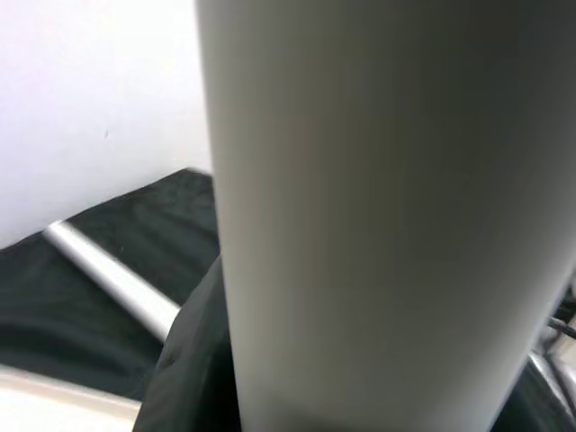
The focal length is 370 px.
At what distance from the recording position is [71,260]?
471mm

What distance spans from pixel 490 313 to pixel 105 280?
0.476 meters

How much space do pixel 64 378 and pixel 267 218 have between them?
0.387 m

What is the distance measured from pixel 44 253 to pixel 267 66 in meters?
0.554

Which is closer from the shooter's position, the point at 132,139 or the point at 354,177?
the point at 354,177

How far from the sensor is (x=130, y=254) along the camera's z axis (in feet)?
1.631

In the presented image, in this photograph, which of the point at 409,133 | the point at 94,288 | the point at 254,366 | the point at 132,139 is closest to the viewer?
the point at 409,133

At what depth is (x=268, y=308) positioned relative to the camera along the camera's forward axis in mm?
52

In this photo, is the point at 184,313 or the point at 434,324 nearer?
the point at 434,324

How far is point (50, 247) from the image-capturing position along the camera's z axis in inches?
19.20

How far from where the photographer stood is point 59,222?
51.1cm

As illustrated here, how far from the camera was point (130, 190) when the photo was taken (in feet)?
2.030

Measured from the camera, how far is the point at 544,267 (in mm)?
47

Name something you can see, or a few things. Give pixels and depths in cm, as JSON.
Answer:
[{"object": "leg", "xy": [378, 217], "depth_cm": 4.1}]

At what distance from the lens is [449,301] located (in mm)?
46

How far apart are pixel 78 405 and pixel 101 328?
0.085 metres

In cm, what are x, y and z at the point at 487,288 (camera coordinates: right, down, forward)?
(2.4, 1.0, 4.6)

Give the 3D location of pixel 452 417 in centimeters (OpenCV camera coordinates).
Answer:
(2.5, 3.3, 5.8)
